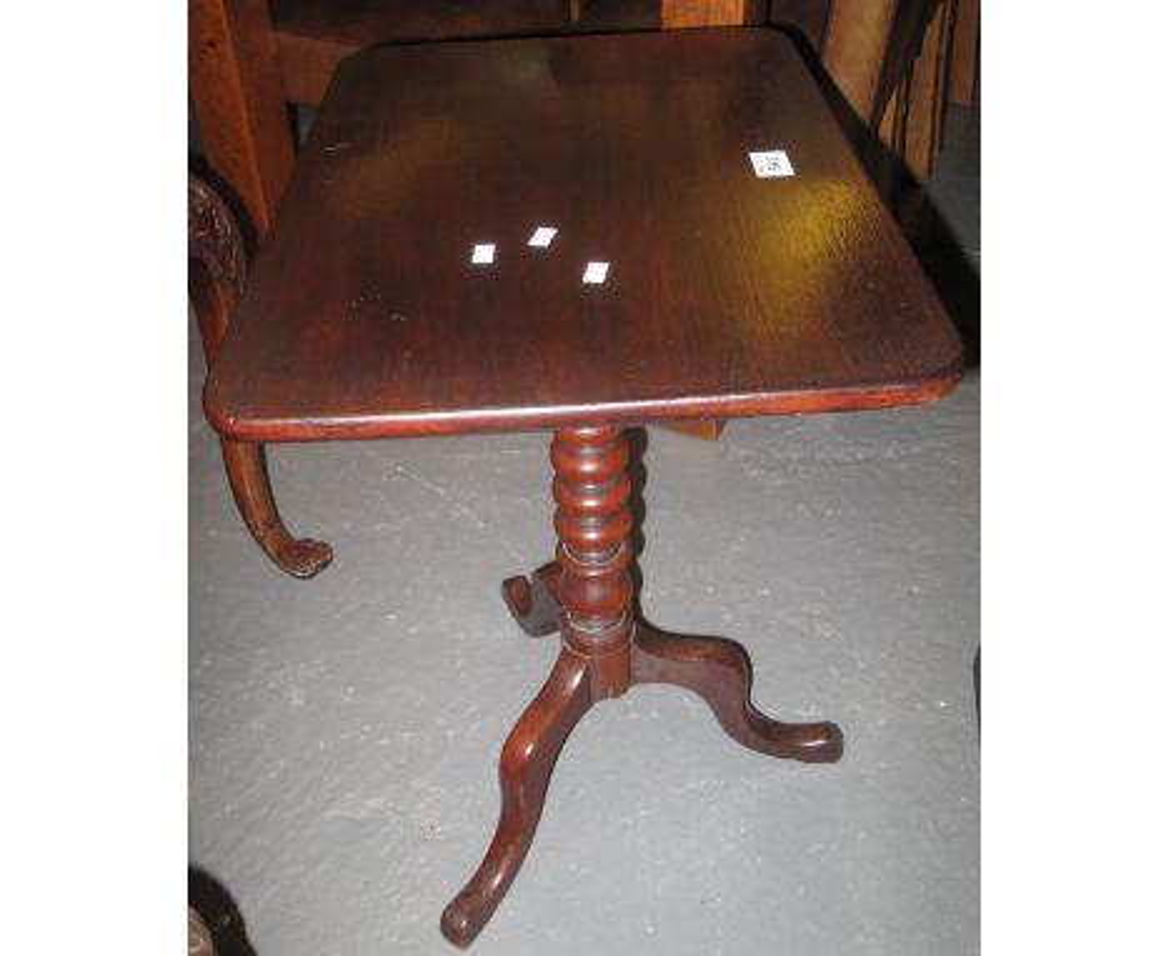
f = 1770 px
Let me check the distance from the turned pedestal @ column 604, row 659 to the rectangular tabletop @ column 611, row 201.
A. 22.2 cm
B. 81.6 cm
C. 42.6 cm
C. 42.6 cm
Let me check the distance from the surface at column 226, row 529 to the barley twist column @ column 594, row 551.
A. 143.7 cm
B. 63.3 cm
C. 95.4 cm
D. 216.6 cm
B. 63.3 cm
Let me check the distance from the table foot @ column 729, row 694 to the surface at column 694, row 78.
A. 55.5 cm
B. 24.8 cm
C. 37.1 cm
A. 55.5 cm
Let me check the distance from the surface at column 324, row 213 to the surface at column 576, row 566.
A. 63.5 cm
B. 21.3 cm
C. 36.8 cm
C. 36.8 cm
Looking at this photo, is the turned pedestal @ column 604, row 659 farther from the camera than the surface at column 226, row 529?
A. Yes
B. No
B. No
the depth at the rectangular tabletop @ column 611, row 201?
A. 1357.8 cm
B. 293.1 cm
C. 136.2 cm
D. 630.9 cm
C. 136.2 cm
